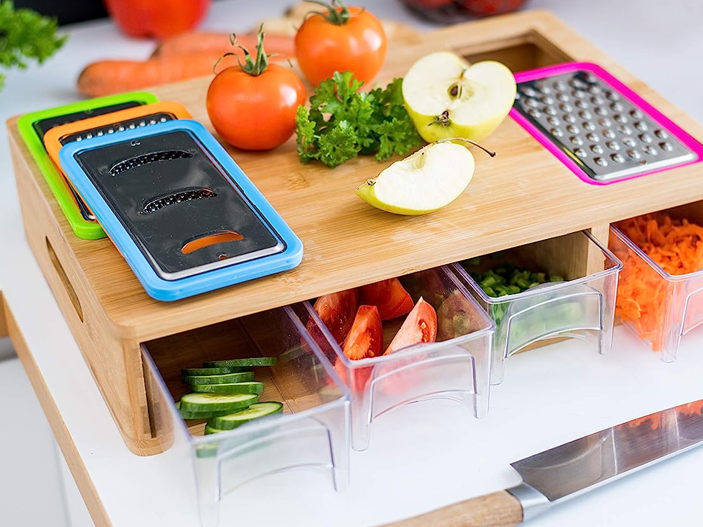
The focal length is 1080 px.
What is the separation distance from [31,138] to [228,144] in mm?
188

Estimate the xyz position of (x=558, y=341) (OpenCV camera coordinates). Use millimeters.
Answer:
(194, 73, 1011)

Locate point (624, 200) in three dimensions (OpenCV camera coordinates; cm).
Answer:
(24, -5, 94)

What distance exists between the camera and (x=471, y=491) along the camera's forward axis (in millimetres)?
850

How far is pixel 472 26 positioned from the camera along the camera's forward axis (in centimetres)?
127

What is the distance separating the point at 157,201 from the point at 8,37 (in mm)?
637

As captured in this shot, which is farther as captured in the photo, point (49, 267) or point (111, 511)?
point (49, 267)

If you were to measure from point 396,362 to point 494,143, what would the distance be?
28 cm

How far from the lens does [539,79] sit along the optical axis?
1130 mm

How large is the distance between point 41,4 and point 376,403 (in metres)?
1.02

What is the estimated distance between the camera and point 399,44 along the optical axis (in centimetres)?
124

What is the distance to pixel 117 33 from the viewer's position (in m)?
1.61

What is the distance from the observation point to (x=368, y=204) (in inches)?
37.5

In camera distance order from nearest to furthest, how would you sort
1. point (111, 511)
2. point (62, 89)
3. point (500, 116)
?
1. point (111, 511)
2. point (500, 116)
3. point (62, 89)

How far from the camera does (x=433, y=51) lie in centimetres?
121

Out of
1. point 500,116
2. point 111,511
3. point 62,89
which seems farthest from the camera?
point 62,89

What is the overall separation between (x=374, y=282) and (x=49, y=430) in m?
0.46

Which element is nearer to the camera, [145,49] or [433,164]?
[433,164]

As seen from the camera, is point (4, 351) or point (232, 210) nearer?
point (232, 210)

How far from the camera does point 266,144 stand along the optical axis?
1023 mm

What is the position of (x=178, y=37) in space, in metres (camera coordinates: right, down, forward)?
(-0.23, -0.30, 1.46)

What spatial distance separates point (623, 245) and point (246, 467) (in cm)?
40

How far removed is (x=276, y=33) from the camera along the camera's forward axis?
4.78 feet
